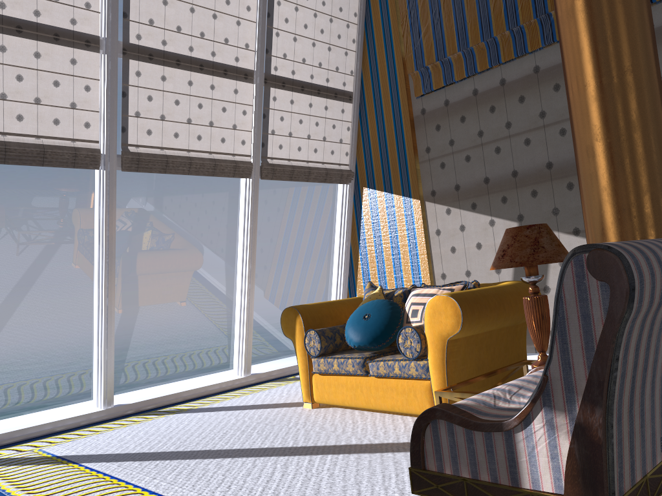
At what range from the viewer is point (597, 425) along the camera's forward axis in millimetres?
1467

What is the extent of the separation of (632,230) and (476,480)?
192cm

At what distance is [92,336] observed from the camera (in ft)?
83.4

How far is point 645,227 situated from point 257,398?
3.57m

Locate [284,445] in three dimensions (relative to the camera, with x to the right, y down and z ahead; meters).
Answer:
(-0.36, 1.18, 3.53)

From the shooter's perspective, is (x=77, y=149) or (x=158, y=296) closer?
(x=77, y=149)

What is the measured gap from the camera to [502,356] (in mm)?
3924

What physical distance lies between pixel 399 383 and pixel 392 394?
10 centimetres

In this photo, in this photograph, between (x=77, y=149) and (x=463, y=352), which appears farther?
(x=77, y=149)

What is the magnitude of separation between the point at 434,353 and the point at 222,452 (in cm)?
145

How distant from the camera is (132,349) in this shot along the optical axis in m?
26.4

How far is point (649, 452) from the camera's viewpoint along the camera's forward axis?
1657mm

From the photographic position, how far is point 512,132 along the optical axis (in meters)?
5.49

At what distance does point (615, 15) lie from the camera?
3.11 meters

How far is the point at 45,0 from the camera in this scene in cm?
440

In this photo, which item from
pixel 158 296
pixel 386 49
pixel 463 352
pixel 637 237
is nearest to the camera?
pixel 637 237

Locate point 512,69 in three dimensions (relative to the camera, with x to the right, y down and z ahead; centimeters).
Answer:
(161, -176, 547)

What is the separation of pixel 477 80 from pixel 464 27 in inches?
20.6

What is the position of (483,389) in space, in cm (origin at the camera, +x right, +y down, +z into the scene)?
(196, 189, 799)

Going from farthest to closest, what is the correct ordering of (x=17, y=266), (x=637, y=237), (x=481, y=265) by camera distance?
(x=17, y=266), (x=481, y=265), (x=637, y=237)

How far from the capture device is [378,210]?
6.72m

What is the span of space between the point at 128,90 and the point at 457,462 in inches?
171

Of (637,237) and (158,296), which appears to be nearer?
(637,237)
